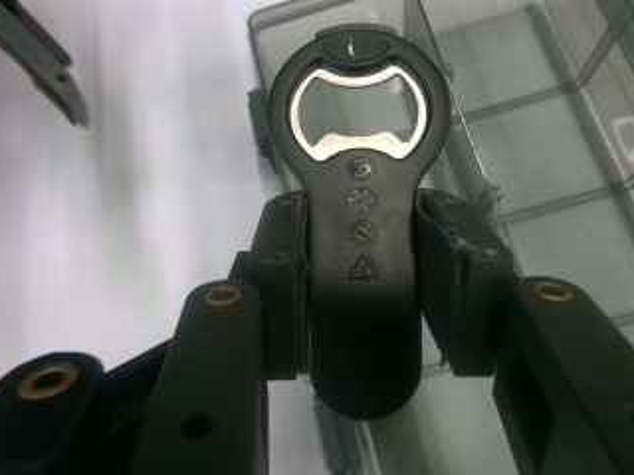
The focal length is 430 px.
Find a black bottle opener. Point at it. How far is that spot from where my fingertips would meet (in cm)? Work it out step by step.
Where the fingertips would meet: at (364, 262), depth ≈ 11.2 cm
Black bottle opener: at (357, 173), depth ≈ 9.1 cm
Ahead = object depth − fingertip depth = 9.1 − 11.2 = -2.1 cm
Right of the fingertips ≈ -0.3 cm
Down from the fingertips ≈ -2.0 cm
Total distance = √(ahead² + right² + down²) = √((-2.1)² + (-0.3)² + (-2.0)²) = 2.9 cm
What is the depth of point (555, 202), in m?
0.172
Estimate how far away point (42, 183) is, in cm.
21.4
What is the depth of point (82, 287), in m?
0.195
